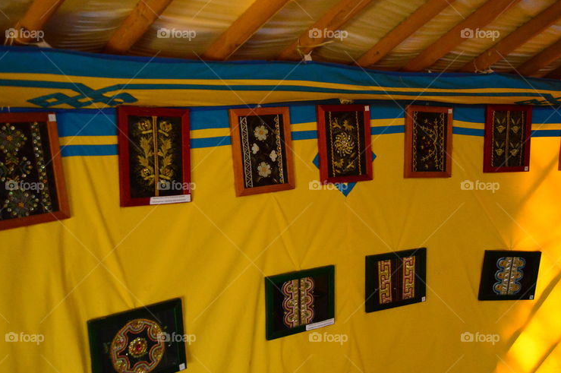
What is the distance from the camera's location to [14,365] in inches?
91.9

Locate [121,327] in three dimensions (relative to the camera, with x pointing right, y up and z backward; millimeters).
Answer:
(-816, -726, -2650)

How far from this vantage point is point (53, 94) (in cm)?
232

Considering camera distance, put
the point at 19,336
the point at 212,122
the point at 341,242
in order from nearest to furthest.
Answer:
the point at 19,336 → the point at 212,122 → the point at 341,242

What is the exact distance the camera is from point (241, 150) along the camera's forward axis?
2.88 meters

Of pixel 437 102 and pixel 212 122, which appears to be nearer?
pixel 212 122

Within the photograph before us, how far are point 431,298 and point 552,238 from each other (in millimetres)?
1095

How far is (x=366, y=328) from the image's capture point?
347 centimetres

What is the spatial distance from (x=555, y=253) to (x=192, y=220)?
2.84m

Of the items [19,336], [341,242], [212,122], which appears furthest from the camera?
[341,242]

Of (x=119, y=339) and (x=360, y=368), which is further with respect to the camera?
(x=360, y=368)

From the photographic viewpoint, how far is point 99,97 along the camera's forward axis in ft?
7.96

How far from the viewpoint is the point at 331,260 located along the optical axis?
3295 mm

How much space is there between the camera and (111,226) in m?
2.59

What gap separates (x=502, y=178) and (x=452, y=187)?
0.43 m

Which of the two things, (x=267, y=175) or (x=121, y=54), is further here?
(x=267, y=175)

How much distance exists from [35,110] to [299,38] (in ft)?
4.45

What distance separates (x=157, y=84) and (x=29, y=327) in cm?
128

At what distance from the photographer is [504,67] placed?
362cm

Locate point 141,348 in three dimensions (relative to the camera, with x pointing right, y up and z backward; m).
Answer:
(-0.73, -0.86, -2.72)

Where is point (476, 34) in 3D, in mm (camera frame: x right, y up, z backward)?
(1168, 906, -2991)

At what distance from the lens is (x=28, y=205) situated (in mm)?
2334

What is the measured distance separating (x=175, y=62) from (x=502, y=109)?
7.70 feet
